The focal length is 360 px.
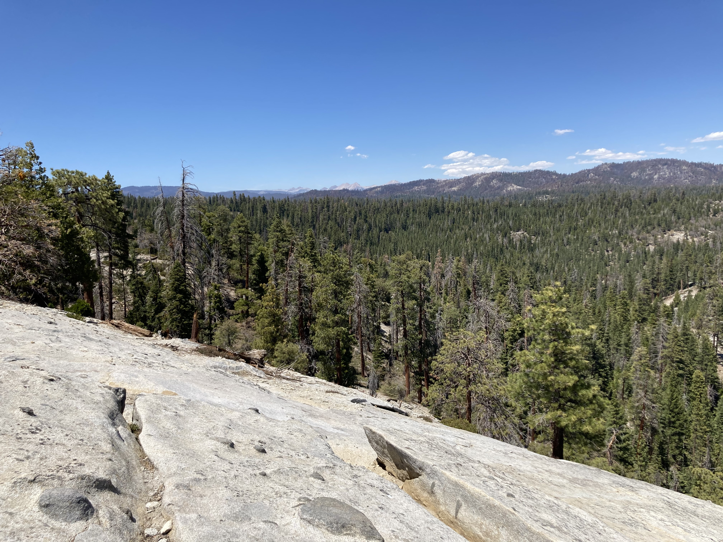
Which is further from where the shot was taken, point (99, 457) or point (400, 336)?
point (400, 336)

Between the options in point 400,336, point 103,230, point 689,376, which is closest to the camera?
point 103,230

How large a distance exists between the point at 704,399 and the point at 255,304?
6447 centimetres

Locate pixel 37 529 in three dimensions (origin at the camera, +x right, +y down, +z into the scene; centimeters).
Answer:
(-302, 241, 332)

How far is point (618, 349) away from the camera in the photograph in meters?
69.9

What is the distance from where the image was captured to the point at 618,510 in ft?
21.6

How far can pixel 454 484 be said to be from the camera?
5891 mm

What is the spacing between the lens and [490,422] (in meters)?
20.6

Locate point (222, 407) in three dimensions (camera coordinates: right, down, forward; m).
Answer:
(-3.18, 3.13, 8.16)

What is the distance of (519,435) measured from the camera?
27.1 m

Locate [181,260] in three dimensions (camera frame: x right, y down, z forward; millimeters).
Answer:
(-9574, -538, 18906)

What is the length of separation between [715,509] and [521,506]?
5422 millimetres

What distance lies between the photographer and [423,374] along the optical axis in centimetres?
3144

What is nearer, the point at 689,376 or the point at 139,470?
the point at 139,470

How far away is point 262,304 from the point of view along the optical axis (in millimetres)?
25703

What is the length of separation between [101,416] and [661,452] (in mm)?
64007

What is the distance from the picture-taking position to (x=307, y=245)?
53250mm

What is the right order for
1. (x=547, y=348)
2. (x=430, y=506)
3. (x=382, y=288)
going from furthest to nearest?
1. (x=382, y=288)
2. (x=547, y=348)
3. (x=430, y=506)

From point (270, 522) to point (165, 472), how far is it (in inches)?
74.9

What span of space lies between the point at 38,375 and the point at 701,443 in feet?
234

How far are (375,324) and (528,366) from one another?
102ft

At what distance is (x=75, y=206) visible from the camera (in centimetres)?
2173
